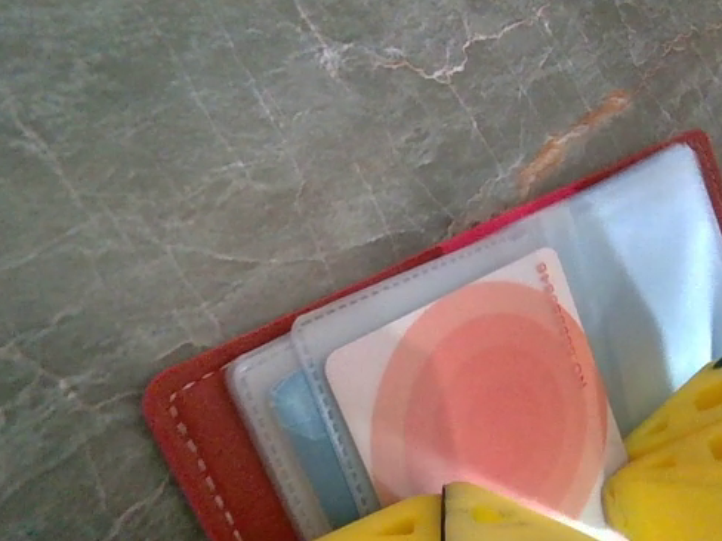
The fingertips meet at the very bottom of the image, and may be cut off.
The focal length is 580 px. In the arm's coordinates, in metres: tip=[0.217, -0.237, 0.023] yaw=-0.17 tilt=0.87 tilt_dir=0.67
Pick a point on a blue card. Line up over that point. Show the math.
Blue card: at (298, 419)
Where the gripper would land: (403, 505)
Gap right in the picture ≈ -0.023 m
Gap up in the picture ≈ 0.016 m
Picture right, in the arm's axes = (cos(yaw), sin(yaw)) = (cos(-0.17), sin(-0.17)) = (0.986, -0.169)
Picture up, in the arm's axes = (-sin(yaw), cos(yaw)) = (0.169, 0.986)
Move = gap right · picture right + gap up · picture up = -0.023 · (0.986, -0.169) + 0.016 · (0.169, 0.986) = (-0.020, 0.020) m
Goal = tip + move = (0.217, -0.237) + (-0.020, 0.020) = (0.197, -0.217) m
Length of the move = √((-0.020)² + 0.020²) = 0.028 m
Lined up already (within 0.02 m)? 0.028 ≥ 0.02, so no
